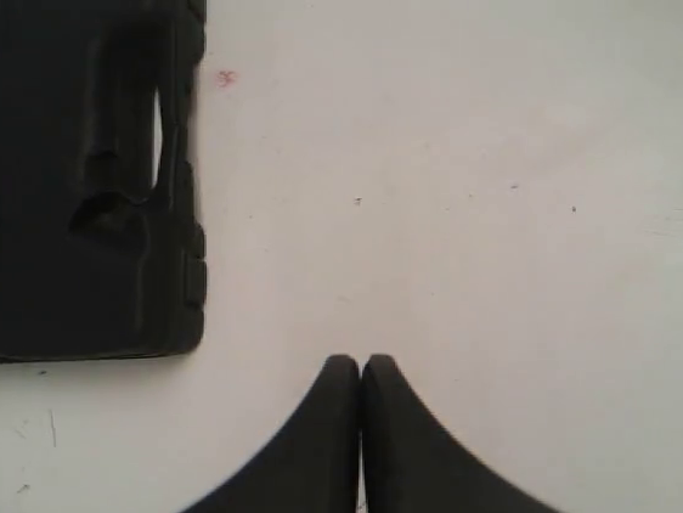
Question: How far are the pincers' tips from the case at (x=74, y=182), in centimeters? Format: JSON
Answer: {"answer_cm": 29.0}

